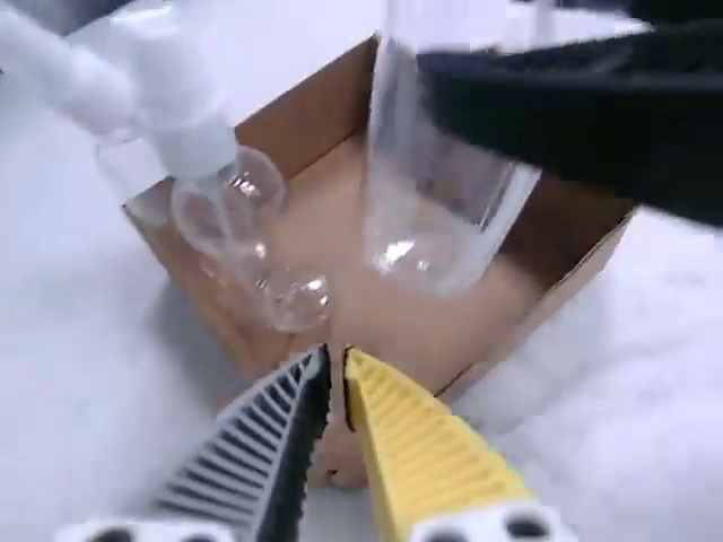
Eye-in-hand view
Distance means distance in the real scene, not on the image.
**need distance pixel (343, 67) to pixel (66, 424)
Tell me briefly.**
Straight line: 22.3 cm.

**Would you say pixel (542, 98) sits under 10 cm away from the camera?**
yes

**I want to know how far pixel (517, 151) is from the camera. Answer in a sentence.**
That's 7.2 cm.

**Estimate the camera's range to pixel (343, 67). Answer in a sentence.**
It's 27.1 cm away.

